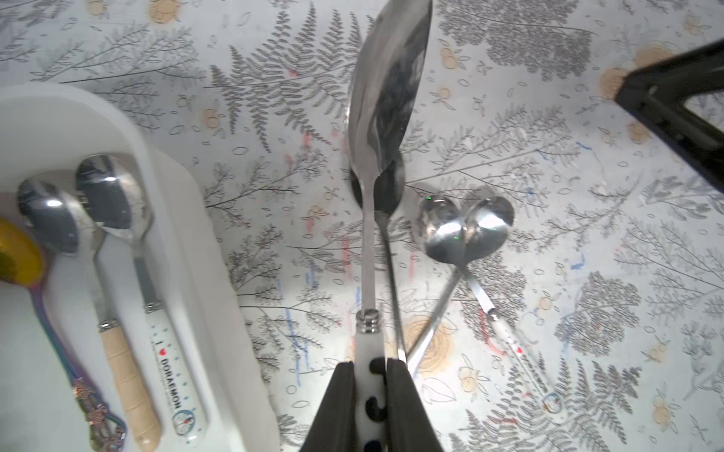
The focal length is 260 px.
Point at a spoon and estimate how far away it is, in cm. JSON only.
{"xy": [109, 187], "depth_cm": 14.7}
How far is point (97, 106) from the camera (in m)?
0.11
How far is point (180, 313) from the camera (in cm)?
16.8
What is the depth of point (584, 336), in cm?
19.4
